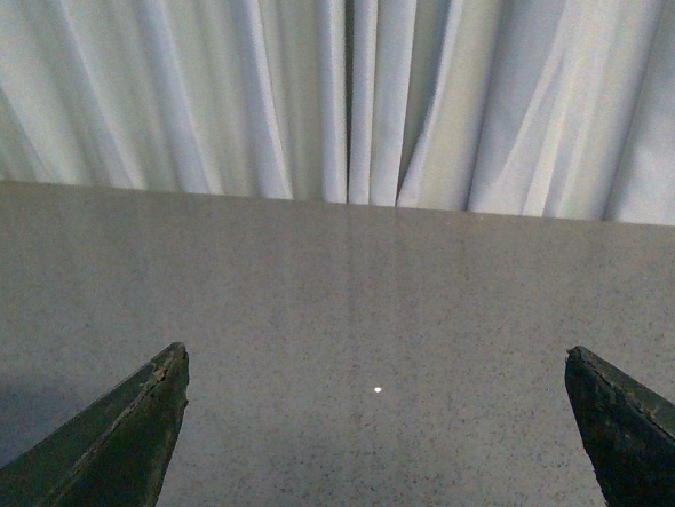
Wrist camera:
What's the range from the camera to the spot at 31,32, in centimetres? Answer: Approximately 65.2 cm.
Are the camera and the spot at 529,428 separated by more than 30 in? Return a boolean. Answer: False
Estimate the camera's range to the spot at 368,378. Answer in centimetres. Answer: Roughly 38.8 cm.
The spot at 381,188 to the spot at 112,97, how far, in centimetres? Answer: It comes to 41.8 cm.
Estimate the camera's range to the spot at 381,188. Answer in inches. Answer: 25.4 in.
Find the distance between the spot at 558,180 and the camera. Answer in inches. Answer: 22.9 in or so.
